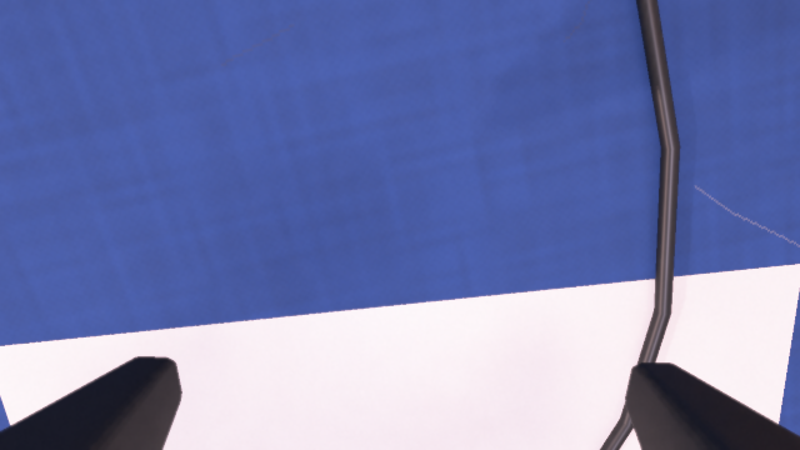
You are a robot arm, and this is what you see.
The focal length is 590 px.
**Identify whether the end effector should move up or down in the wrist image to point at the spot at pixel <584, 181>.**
Up.

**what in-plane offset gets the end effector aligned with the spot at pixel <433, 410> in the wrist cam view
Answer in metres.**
Right: 0.008 metres; down: 0.052 metres.

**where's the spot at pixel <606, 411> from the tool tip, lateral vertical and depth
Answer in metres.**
Right: 0.060 metres; down: 0.056 metres; forward: 0.053 metres.

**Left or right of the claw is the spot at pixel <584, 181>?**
Right.

